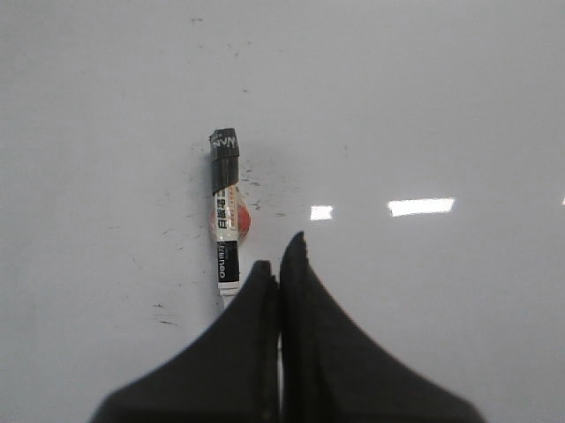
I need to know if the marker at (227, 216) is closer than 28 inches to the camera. Yes
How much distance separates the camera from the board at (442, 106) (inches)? 13.4
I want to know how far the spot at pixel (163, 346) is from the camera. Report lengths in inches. 12.5
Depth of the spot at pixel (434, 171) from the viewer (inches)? 13.2
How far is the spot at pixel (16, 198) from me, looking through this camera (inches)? 12.8
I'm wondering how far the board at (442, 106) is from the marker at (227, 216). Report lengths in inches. 7.4
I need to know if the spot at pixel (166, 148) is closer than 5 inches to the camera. No
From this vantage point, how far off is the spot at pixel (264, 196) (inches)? 13.0
